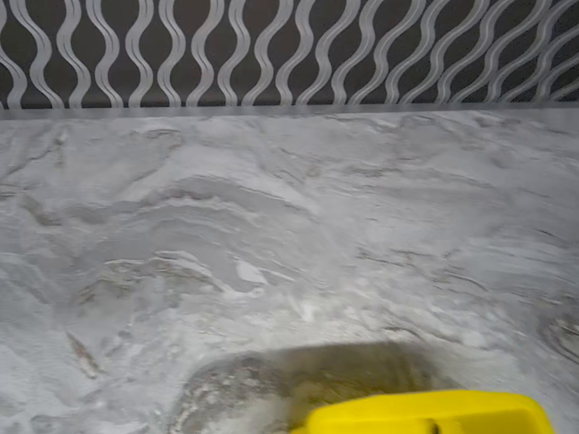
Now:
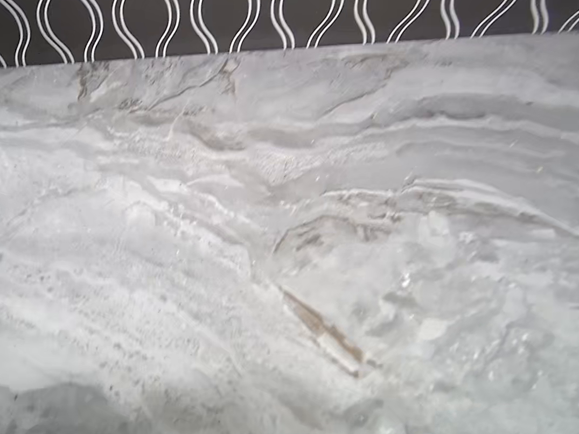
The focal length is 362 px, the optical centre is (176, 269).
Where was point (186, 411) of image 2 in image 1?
[9, 405]
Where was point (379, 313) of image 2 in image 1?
[113, 343]
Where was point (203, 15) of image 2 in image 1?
[45, 80]
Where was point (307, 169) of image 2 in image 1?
[97, 243]
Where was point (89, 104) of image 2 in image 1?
out of view
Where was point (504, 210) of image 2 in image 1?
[194, 273]
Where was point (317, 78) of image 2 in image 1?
[122, 154]
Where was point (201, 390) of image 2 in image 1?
[17, 394]
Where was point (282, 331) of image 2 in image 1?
[63, 358]
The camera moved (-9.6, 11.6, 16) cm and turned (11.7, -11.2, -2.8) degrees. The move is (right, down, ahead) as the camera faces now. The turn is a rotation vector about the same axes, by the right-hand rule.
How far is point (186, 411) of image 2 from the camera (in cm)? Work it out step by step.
In image 1: (9, 405)
Lens distortion: small, but non-square pixels can throw off triangulation
Estimated depth ≈ 15.3 cm
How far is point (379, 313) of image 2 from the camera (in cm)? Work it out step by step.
In image 1: (113, 343)
Lens distortion: small
Corrected for the turn = (113, 343) rotated by (-11.7, 11.2, 2.8) degrees = (177, 421)
Parallax in x = 177 − 379 = -202 px
Pixels from centre = 177 − 176 = 1 px
Depth = (focal length × move right − pixels from centre × move ahead) ÷ parallax = (362 × (-9.6) − 1 × 16) ÷ (-202) = (-3475.2 − 16) ÷ (-202) = -3491.2 ÷ (-202) = 17.3 cm
